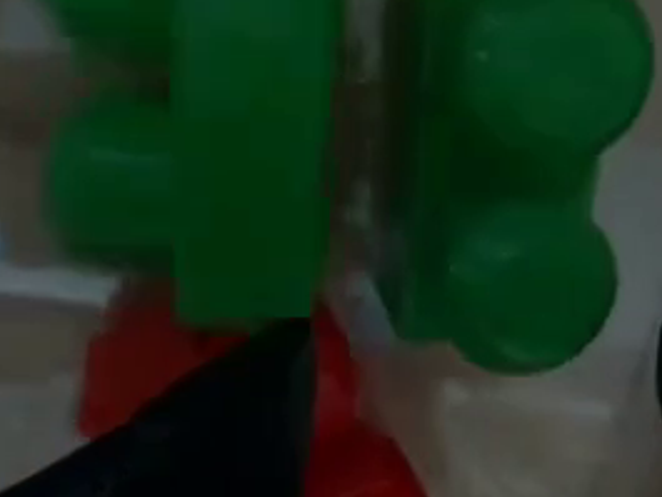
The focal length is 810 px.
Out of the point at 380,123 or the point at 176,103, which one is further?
the point at 380,123

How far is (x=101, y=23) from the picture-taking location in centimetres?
10.0

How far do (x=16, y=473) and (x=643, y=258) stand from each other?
126mm

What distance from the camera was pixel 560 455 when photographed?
6.66 inches

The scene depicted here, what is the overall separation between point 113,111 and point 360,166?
0.05 metres

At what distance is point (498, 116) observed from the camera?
10.0 centimetres

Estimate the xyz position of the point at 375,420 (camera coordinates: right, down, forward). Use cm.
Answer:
(0.9, 3.4, 16.2)

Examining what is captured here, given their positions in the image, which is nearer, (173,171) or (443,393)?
(173,171)

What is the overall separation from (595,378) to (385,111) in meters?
0.07

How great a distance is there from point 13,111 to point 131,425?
8.0 centimetres

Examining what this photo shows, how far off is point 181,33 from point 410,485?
81 millimetres

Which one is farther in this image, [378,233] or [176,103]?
[378,233]

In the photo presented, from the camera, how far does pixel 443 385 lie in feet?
0.53

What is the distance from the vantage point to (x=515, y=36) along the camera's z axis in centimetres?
9.7

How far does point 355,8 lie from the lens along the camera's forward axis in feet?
0.45

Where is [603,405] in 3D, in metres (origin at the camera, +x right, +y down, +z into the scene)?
(0.057, 0.033, 0.166)

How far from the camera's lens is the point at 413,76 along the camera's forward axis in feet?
0.39

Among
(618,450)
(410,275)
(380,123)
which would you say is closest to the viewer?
(410,275)

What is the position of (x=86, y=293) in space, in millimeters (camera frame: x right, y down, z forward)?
(-42, 8, 148)

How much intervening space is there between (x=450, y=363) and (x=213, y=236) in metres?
0.07

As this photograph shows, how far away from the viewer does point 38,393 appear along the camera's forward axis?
154mm

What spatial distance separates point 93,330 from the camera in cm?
15.1

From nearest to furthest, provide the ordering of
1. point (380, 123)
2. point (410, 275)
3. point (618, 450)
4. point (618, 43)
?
point (618, 43)
point (410, 275)
point (380, 123)
point (618, 450)
